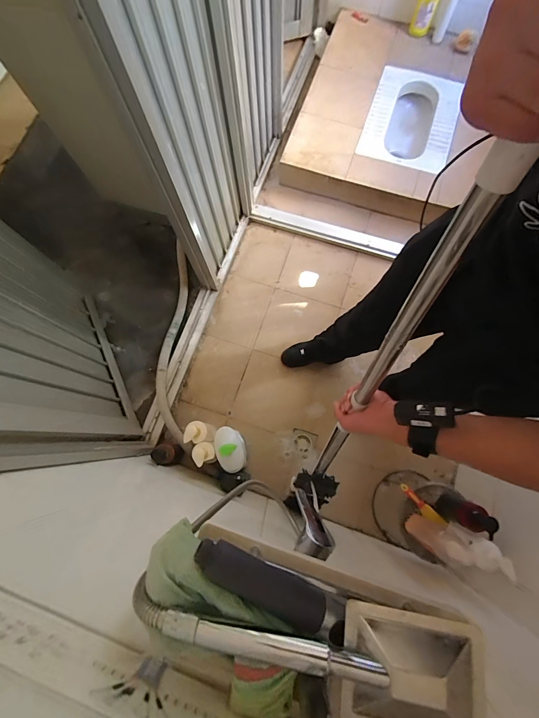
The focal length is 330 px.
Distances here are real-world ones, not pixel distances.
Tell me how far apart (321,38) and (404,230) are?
3.900 feet

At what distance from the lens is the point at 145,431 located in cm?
128.8

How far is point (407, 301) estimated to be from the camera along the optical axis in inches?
13.44

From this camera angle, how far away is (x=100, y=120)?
1.03 m

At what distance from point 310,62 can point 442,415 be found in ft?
6.91

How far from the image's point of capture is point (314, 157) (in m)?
1.48

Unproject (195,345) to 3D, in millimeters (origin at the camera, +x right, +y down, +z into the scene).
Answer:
(-310, -59, 1400)

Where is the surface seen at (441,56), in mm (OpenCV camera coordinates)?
(823, -1455, 1599)

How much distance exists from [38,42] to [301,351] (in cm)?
115.6

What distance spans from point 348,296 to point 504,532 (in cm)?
98.7

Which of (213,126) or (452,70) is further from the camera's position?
(452,70)

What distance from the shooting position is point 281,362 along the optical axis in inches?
55.01

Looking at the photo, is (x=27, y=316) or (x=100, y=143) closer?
(x=27, y=316)

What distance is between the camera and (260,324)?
55.99 inches

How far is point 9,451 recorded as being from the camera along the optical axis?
2.050 ft

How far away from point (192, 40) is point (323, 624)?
50.48 inches

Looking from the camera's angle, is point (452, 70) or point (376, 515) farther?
point (452, 70)

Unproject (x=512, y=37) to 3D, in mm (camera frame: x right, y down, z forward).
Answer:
(117, -154, 160)

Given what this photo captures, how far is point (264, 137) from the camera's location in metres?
1.51

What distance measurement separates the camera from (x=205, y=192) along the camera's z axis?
1306 millimetres

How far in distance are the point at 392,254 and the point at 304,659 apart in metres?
1.50

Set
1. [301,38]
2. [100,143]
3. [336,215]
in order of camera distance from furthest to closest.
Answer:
[301,38], [336,215], [100,143]

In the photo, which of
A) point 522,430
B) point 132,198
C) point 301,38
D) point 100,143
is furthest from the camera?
point 301,38
